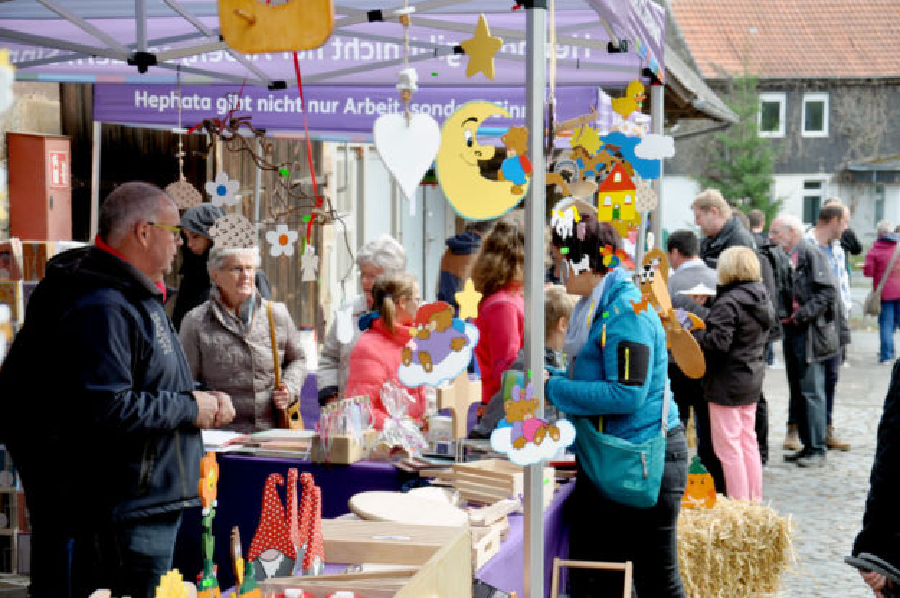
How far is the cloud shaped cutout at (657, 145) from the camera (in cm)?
309.6
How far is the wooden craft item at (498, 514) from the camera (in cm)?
340.2
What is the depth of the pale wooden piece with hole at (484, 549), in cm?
314.3
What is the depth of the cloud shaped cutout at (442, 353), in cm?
271.5
